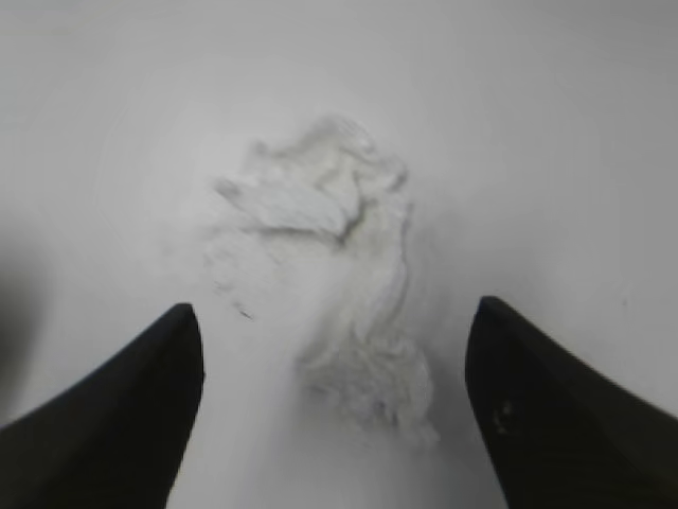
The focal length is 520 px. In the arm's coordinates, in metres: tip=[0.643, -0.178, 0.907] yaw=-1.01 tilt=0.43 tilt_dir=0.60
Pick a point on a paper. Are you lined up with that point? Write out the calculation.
Paper: pixel (343, 275)
Going straight down, the gripper lands at: (336, 290)
Gap right in the image ≈ 0.003 m
Gap up in the image ≈ 0.007 m
Image right, in the arm's axes = (cos(yaw), sin(yaw)) = (cos(-1.01), sin(-1.01)) = (0.532, -0.847)
Image up, in the arm's axes = (-sin(yaw), cos(yaw)) = (0.847, 0.532)
Move = gap right * image right + gap up * image up = 0.003 * (0.532, -0.847) + 0.007 * (0.847, 0.532) = (0.008, 0.001) m
Goal = tip + move = (0.643, -0.178) + (0.008, 0.001) = (0.651, -0.177) m
Length of the move = sqrt(0.008^2 + 0.001^2) = 0.008 m
Lined up (within 0.02 m)? 0.008 < 0.02, so yes
